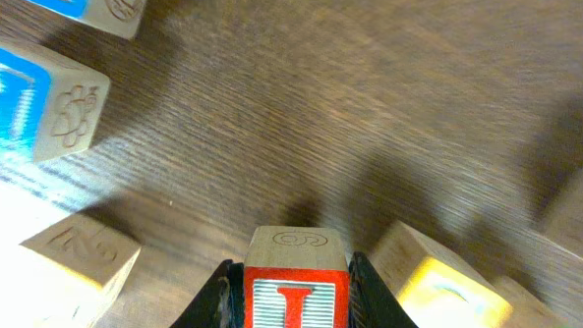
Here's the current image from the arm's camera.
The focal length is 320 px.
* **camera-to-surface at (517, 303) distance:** 11.9 cm.
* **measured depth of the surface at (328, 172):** 12.2 cm.
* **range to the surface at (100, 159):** 12.1 cm.
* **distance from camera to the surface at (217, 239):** 12.7 cm.
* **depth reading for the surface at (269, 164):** 12.1 cm.
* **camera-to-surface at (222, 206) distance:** 12.5 cm.
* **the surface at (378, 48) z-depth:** 11.3 cm.
